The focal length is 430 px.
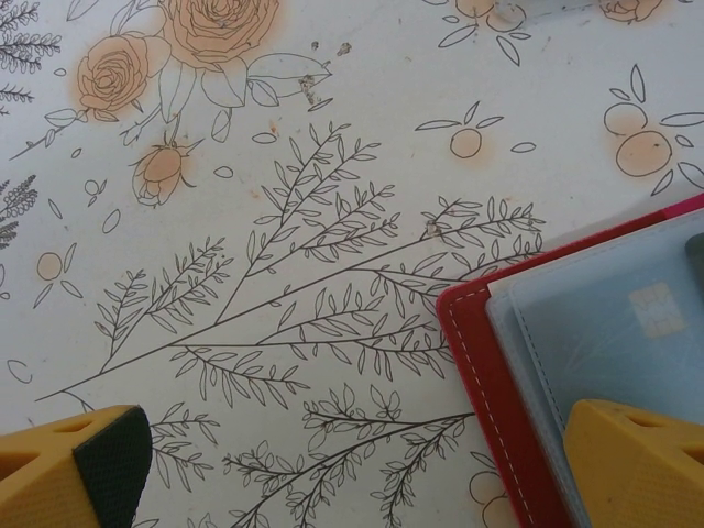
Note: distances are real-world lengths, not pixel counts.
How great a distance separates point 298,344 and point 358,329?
0.056ft

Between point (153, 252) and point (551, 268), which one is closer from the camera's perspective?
point (551, 268)

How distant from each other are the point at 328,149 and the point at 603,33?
78 mm

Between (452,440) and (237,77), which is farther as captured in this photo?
(237,77)

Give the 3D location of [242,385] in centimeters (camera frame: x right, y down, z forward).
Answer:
(-2.9, 3.4, 12.1)

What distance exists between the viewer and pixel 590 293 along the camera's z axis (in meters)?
0.099

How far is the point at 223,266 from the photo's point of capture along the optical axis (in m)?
0.126

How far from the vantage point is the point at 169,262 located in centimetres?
12.9

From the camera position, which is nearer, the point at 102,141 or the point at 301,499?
the point at 301,499

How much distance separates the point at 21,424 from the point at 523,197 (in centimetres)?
16.3

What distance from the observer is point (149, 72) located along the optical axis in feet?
0.452

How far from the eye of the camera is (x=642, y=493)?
7.0cm

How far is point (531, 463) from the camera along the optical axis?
0.104 m

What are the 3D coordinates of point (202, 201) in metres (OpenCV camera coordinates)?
(-0.043, -0.019, 0.129)

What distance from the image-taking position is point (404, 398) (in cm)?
11.2

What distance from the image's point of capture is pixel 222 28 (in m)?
0.134

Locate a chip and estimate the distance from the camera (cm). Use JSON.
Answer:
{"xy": [657, 311], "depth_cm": 9.6}
